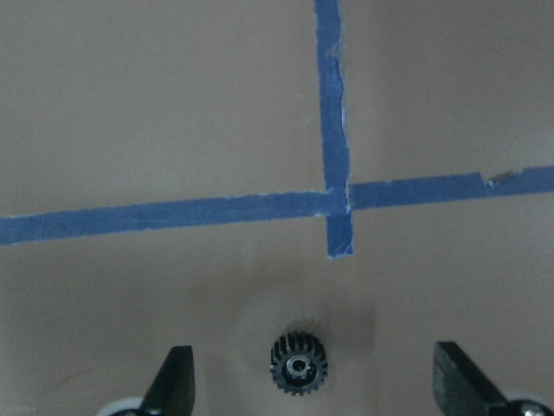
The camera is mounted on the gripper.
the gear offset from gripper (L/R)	5 mm to the left.
